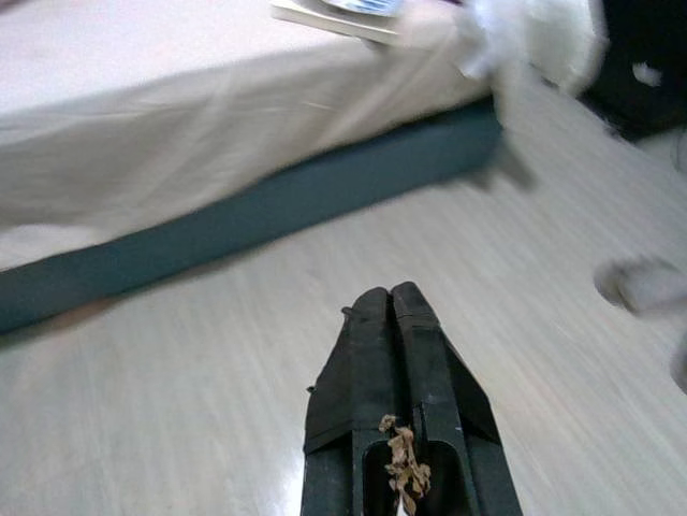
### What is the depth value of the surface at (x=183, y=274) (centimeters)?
94.8 cm

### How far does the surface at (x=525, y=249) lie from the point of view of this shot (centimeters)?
101.2 cm

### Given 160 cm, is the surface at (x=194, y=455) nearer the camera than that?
yep

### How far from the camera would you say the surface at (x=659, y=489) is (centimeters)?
72.1 cm

